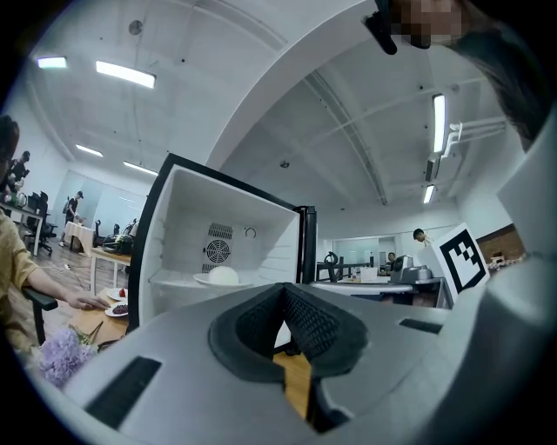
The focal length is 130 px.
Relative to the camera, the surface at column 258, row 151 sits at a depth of 2.8 metres.
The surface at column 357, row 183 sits 3.6 metres from the camera.
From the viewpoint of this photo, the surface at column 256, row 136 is 2.4 metres away.
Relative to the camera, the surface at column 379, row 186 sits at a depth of 3.5 metres.
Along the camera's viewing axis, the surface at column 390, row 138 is 1.9 metres out.
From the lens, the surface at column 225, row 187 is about 0.3 metres away.
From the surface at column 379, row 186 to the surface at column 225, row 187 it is 4.7 metres.
